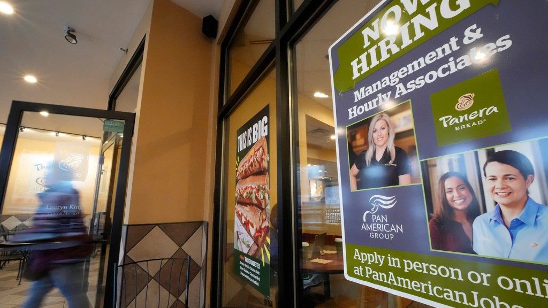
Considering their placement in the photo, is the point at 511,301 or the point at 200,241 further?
the point at 200,241

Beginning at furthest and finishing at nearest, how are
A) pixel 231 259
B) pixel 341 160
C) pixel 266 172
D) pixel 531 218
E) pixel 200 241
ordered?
pixel 200 241 > pixel 231 259 > pixel 266 172 > pixel 341 160 > pixel 531 218

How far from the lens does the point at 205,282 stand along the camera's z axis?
2.49 m

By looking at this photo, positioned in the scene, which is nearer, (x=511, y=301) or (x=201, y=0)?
(x=511, y=301)

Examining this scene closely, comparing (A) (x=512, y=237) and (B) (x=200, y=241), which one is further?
(B) (x=200, y=241)

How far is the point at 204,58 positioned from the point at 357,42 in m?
2.31

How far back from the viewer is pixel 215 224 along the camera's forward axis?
258 centimetres

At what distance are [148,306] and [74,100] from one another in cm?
502

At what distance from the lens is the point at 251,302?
6.37ft

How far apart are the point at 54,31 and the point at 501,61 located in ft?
14.9

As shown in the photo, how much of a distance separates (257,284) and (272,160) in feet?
2.78

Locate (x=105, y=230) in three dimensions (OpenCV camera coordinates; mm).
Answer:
(-1684, 764, 2717)

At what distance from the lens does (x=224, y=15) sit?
2783mm

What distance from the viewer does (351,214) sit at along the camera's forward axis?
105cm

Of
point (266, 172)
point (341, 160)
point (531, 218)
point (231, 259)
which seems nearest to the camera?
point (531, 218)

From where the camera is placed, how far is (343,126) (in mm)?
1131

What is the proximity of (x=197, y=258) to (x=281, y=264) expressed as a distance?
1414mm

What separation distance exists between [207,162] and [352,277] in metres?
2.06

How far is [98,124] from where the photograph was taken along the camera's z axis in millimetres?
2695

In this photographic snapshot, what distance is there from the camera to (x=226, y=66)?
295 cm

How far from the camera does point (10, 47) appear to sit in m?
3.69

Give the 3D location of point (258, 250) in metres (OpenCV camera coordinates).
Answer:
(-0.10, 0.66, 1.83)

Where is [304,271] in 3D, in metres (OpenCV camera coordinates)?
(0.16, 0.61, 1.38)
